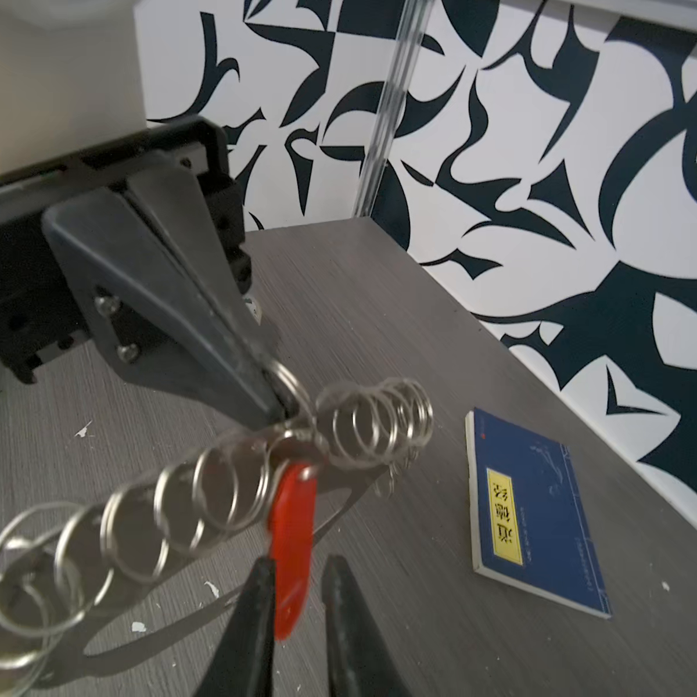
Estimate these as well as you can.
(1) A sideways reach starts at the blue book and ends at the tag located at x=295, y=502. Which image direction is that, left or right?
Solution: Left
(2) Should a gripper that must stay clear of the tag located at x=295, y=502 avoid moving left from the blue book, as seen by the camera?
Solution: Yes
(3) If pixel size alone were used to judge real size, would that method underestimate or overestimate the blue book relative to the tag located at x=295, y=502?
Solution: Underestimate
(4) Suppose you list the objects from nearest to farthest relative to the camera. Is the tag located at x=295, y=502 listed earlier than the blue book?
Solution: Yes
